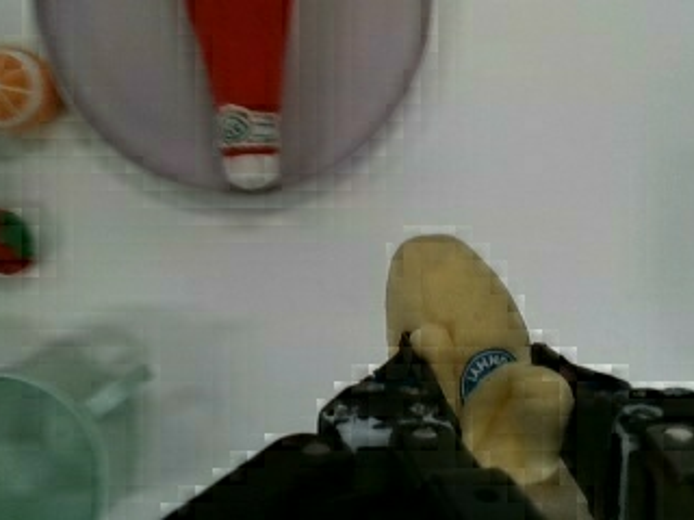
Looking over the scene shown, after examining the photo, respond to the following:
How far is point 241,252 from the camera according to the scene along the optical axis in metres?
0.43

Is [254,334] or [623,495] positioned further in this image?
[254,334]

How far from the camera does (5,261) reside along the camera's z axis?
43.8 centimetres

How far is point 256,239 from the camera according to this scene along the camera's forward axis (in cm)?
42.6

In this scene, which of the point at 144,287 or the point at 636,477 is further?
the point at 144,287

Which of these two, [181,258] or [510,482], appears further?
[181,258]

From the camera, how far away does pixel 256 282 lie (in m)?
0.43

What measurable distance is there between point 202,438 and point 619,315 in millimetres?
276

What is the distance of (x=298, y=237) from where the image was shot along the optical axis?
0.42 metres

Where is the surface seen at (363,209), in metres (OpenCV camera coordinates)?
(0.010, -0.032, 0.422)

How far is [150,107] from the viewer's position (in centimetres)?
41.6

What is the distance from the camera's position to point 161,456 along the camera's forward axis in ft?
1.43

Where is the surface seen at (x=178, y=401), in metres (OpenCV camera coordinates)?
(-0.108, 0.091, 0.432)

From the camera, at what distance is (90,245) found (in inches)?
17.02

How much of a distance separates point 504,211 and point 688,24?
166mm

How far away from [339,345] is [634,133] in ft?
0.75

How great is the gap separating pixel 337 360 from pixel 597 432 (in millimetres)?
300

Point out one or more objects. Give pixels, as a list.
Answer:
- pale-yellow banana (454, 310)
